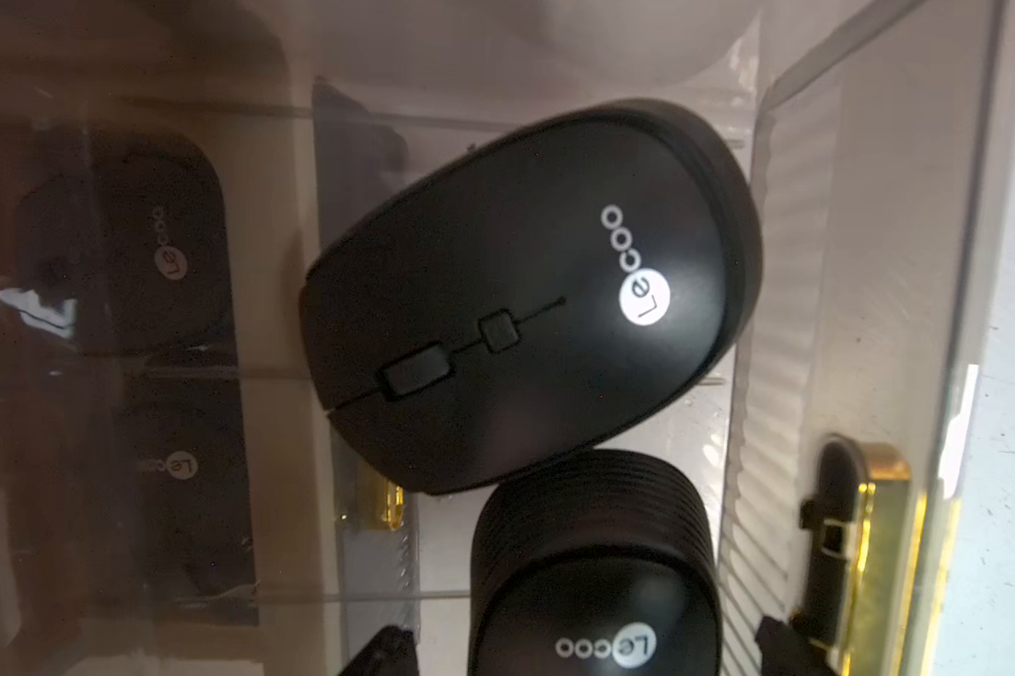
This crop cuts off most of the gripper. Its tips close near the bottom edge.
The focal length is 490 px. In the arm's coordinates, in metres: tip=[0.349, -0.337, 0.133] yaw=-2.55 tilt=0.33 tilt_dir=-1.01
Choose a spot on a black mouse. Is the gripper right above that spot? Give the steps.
Black mouse: at (596, 674)
Going straight down, the gripper lands at: (581, 633)
Offset right in the image ≈ 0.003 m
Offset up in the image ≈ -0.009 m
Image right, in the arm's axes = (cos(yaw), sin(yaw)) = (cos(-2.55), sin(-2.55)) = (-0.830, -0.558)
Image up, in the arm's axes = (-sin(yaw), cos(yaw)) = (0.558, -0.830)
Move = offset right × image right + offset up × image up = 0.003 × (-0.830, -0.558) + (-0.009) × (0.558, -0.830) = (-0.008, 0.006) m
Goal = tip + move = (0.349, -0.337) + (-0.008, 0.006) = (0.341, -0.331) m
Distance to move = √((-0.008)² + 0.006²) = 0.010 m
Lined up (within 0.02 m)? 0.010 < 0.02, so yes
